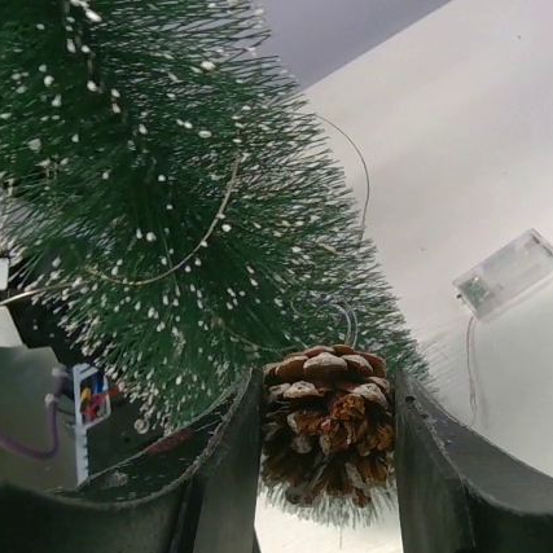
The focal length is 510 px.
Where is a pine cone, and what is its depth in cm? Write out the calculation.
Location: (328, 426)
Endpoints: (327, 494), (332, 347)
Span in pixels = √((332 − 327)² + (494 − 347)²) = 147 px
Real span ≈ 3.9 cm
Distance from the camera = focal length × real span ÷ span in pixels = 510 × 3.9 ÷ 147 = 13.5 cm
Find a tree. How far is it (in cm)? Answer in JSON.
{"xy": [158, 158], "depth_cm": 13.6}
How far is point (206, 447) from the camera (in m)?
0.090
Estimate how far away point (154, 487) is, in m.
0.071
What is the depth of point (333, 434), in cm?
12.6
